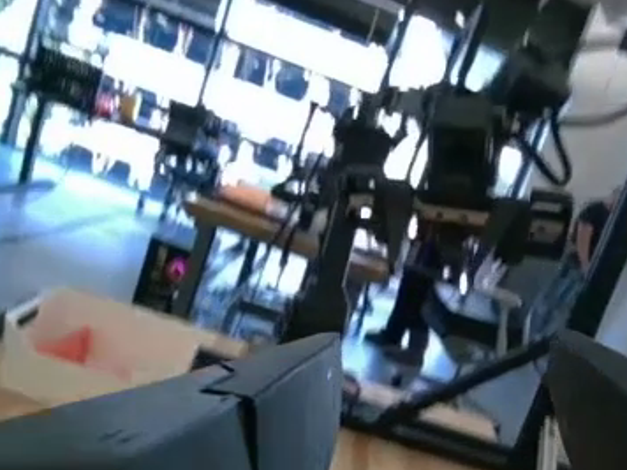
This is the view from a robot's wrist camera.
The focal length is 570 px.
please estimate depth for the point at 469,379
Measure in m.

0.78

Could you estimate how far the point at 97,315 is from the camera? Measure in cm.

77

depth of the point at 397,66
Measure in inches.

181

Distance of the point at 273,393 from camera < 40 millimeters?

No

